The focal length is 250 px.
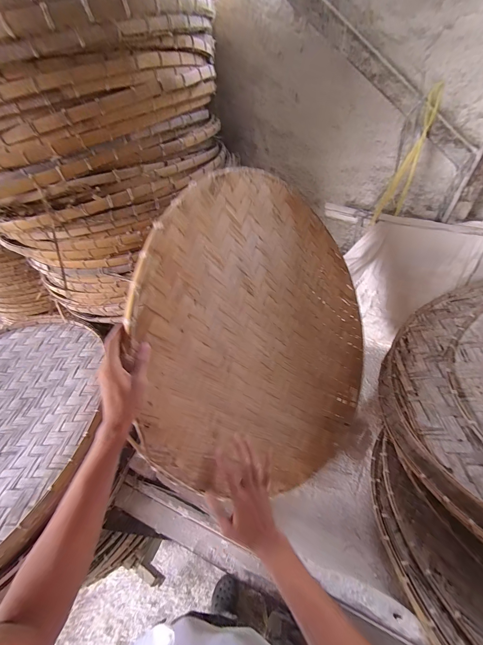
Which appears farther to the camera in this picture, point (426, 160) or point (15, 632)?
point (426, 160)

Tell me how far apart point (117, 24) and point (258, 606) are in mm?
1693

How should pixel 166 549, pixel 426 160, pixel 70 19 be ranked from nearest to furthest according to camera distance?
pixel 70 19, pixel 426 160, pixel 166 549

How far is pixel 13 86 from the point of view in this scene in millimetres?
413

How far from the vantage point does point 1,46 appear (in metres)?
0.375

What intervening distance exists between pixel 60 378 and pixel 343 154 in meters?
1.164

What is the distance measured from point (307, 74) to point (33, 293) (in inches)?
51.85

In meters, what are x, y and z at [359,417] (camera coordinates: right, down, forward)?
(0.364, 0.292, 0.781)

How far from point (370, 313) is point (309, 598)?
2.721 feet

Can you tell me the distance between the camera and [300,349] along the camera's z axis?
700mm

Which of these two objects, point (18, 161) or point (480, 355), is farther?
point (480, 355)

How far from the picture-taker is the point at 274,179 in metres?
0.627

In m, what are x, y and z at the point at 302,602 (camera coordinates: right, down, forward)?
(0.086, 0.392, 0.355)

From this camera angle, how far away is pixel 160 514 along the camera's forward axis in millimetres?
625

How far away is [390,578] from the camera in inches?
20.39

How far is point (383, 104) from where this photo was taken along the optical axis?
781 mm

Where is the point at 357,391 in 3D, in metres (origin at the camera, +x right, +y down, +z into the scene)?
(0.362, 0.216, 0.795)

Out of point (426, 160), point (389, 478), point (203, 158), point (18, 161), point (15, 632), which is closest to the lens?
point (15, 632)

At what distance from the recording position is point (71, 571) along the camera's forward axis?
12.17 inches

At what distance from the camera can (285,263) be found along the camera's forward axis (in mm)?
662

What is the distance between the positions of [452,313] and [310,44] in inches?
35.50

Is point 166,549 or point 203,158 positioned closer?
point 203,158

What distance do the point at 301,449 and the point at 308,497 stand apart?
11.3 centimetres
